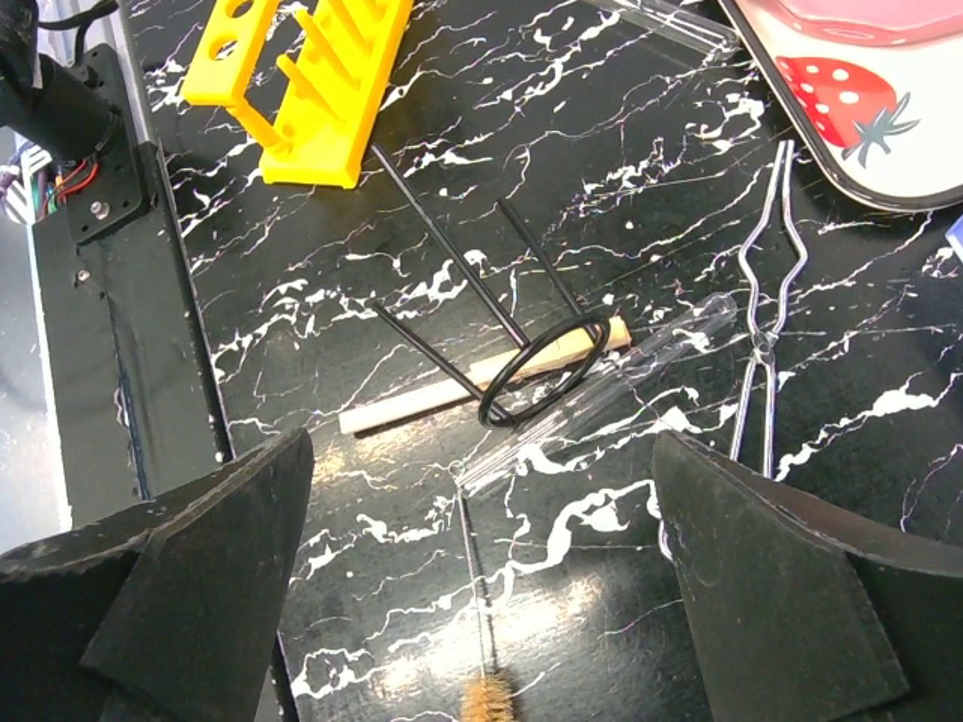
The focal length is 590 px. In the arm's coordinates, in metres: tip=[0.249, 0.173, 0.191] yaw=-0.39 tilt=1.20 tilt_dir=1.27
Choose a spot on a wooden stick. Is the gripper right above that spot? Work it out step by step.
Wooden stick: at (414, 403)
Going straight down, the gripper lands at: (565, 507)
Offset right in the image ≈ -0.085 m
Offset up in the image ≈ 0.061 m
Image right, in the arm's axes = (cos(yaw), sin(yaw)) = (cos(-0.39), sin(-0.39)) = (0.925, -0.380)
Image up, in the arm's axes = (-sin(yaw), cos(yaw)) = (0.380, 0.925)
Move = offset right * image right + offset up * image up = -0.085 * (0.925, -0.380) + 0.061 * (0.380, 0.925) = (-0.055, 0.089) m
Goal = tip + move = (0.249, 0.173) + (-0.055, 0.089) = (0.194, 0.262) m
Length of the move = sqrt((-0.055)^2 + 0.089^2) = 0.105 m
Lined up (within 0.02 m)? 0.105 >= 0.02, so no
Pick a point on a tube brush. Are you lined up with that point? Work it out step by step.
Tube brush: at (485, 700)
Going straight down, the gripper lands at: (565, 507)
Offset right in the image ≈ -0.043 m
Offset up in the image ≈ -0.093 m
Image right, in the arm's axes = (cos(yaw), sin(yaw)) = (cos(-0.39), sin(-0.39)) = (0.925, -0.380)
Image up, in the arm's axes = (-sin(yaw), cos(yaw)) = (0.380, 0.925)
Move = offset right * image right + offset up * image up = -0.043 * (0.925, -0.380) + (-0.093) * (0.380, 0.925) = (-0.075, -0.070) m
Goal = tip + move = (0.249, 0.173) + (-0.075, -0.070) = (0.174, 0.103) m
Length of the move = sqrt((-0.075)^2 + (-0.070)^2) = 0.103 m
Lined up (within 0.02 m)? 0.103 >= 0.02, so no
